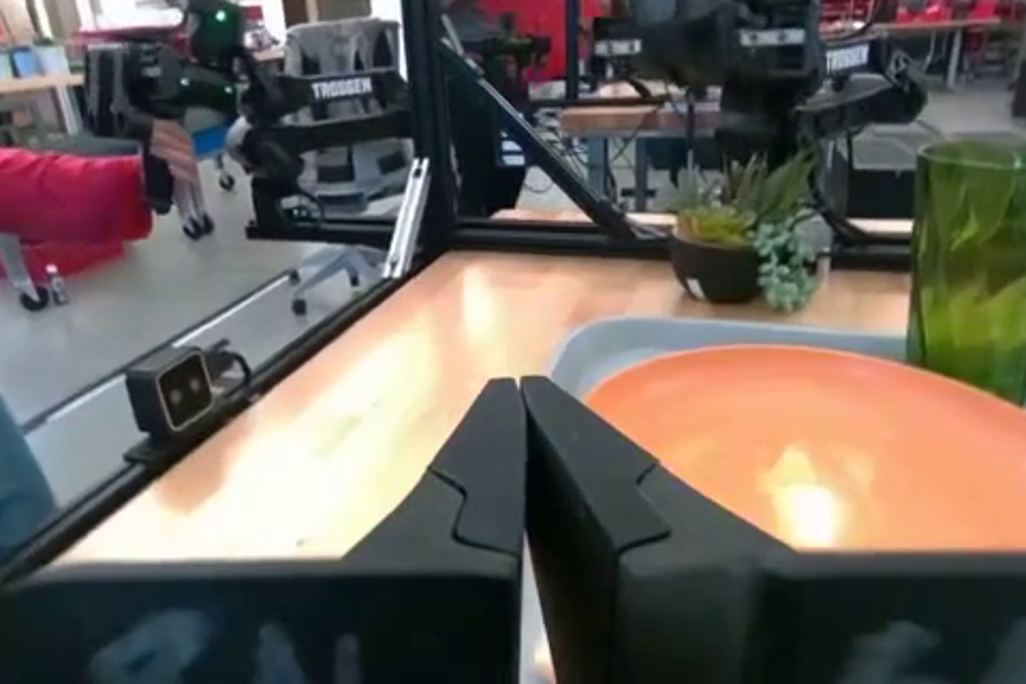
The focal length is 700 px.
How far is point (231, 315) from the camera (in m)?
3.050
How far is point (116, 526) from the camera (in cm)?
39.2
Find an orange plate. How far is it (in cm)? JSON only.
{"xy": [864, 456], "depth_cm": 37.7}
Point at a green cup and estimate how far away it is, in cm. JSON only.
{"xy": [1007, 193], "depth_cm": 36.4}
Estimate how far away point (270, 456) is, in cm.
44.7
